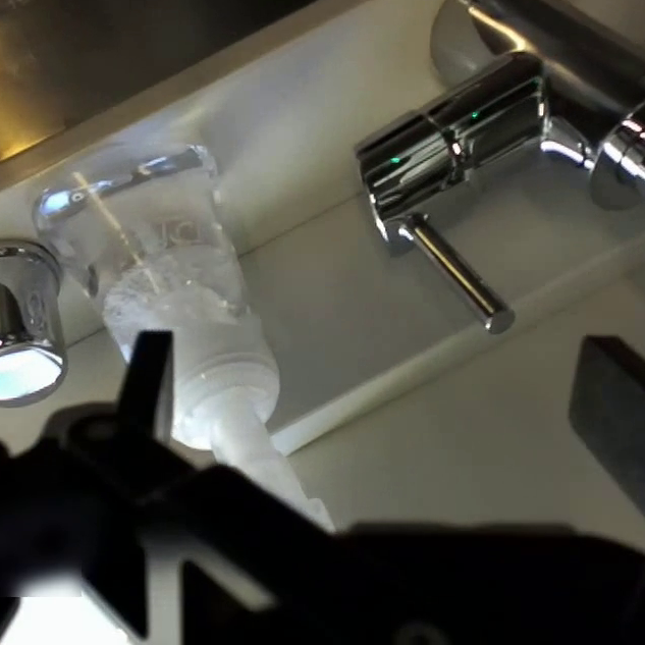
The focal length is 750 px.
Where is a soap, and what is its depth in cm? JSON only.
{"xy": [187, 248], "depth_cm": 27.7}
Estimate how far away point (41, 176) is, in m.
0.313
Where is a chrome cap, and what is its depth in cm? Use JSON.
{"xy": [9, 319], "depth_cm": 29.9}
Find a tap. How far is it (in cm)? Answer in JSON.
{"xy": [553, 85], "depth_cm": 28.1}
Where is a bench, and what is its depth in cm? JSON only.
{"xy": [308, 137], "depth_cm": 34.9}
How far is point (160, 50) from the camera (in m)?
0.377
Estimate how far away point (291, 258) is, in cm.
37.1
